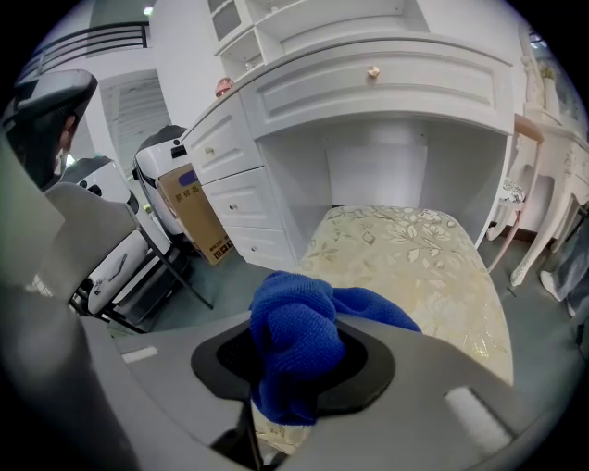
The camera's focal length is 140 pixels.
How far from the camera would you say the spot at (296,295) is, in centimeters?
7.3 centimeters.

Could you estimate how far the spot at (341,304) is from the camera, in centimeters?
9.7 centimeters.

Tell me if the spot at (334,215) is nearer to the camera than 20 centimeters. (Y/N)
N.

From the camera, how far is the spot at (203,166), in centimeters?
47.2 centimeters.

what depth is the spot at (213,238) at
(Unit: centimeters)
88.5 centimeters.

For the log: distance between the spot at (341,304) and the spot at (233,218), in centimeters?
59.7 centimeters.

